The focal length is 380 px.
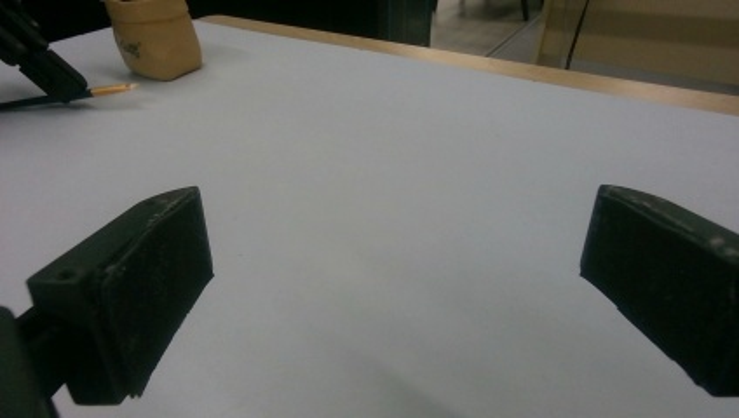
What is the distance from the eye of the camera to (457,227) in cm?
21.4

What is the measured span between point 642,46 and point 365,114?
4.481ft

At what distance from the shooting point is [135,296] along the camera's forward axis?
0.06 meters

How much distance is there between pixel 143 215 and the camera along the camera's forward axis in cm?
7.4

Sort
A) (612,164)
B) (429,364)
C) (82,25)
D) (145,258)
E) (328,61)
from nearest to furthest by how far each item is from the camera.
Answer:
(145,258), (429,364), (612,164), (328,61), (82,25)

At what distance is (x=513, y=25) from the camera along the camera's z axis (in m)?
2.94

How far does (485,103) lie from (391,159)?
0.394 ft

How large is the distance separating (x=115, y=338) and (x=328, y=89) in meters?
0.34

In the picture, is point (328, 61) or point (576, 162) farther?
point (328, 61)

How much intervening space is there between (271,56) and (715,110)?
453 millimetres

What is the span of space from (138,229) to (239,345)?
0.368ft

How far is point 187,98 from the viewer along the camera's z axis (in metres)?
0.36

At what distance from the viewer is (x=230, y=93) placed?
37.0 cm

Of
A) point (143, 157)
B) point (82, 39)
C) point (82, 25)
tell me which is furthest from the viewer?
point (82, 25)

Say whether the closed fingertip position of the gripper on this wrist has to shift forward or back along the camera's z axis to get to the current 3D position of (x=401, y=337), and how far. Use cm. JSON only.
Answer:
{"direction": "forward", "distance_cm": 5.1}

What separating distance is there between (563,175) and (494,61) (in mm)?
270

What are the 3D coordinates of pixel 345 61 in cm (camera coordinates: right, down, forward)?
(-2.6, -16.4, 42.3)

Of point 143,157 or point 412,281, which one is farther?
point 143,157

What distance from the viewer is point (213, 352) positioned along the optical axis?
0.531 ft

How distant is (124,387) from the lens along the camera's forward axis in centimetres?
6.3

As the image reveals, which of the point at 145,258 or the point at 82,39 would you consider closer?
the point at 145,258

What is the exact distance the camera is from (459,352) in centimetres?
15.7

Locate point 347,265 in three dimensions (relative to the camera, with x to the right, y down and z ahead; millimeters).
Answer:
(-11, 30, 197)

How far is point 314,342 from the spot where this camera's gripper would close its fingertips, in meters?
0.08

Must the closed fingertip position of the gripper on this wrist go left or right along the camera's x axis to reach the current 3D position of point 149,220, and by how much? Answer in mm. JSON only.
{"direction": "left", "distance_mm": 50}

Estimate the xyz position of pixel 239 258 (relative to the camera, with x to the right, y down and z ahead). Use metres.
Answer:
(-0.069, 0.027, 0.204)

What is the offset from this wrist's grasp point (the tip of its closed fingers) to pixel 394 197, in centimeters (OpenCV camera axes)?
(0.7, -1.3, 12.5)
